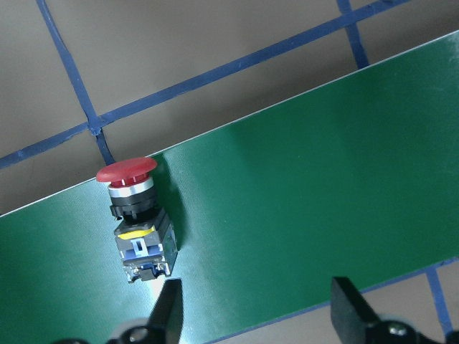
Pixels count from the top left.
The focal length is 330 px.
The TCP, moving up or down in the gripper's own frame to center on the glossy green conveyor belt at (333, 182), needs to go 4.4 cm up.
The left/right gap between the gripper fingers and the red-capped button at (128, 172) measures 7.9 cm left.
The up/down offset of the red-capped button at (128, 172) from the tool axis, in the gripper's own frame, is 5.3 cm up.
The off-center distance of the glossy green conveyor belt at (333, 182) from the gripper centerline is 6.0 cm right.
